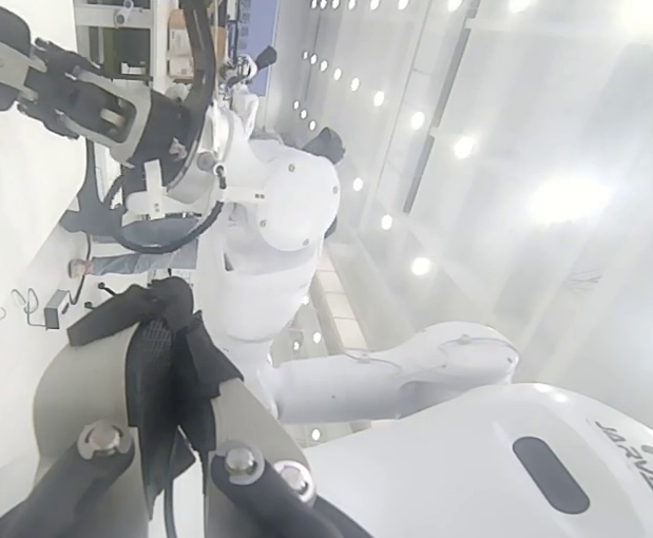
Question: distance from camera to the surface at <245, 452>? Answer in m. Digits only.
Answer: 0.08

Question: Camera-to-surface at <50, 300> range? Answer in m. Digits only.
Answer: 2.30

Question: Can you tell if the surface at <575, 330> is more than 3 m away from the camera? Return a boolean.
Answer: True

Question: Report the depth value at the surface at <428, 171>. Answer in m. Digits only.
Answer: 6.11

Question: What distance is the surface at <447, 106> from the camera at? Answer in m. Digits only.
Answer: 6.00

Question: What is the depth value of the surface at <42, 330>? Answer in m. Digits only.
Answer: 2.18

